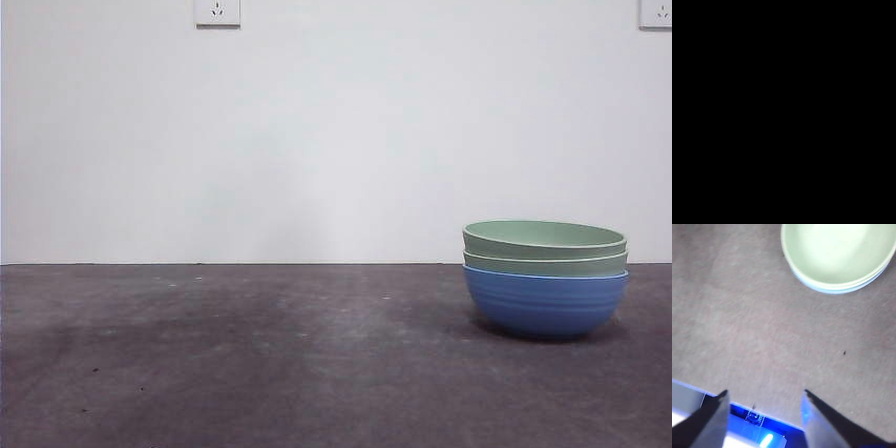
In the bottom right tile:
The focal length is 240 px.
Sideways and up-down adjustment to point the claw at the stacked bowls at x=841, y=255? [cm] Digits only. Count right and down as positive. Answer: +11.2, -7.5
How far does the camera sit from the stacked bowls at x=841, y=255? [cm] Digits only. Answer: 35.5
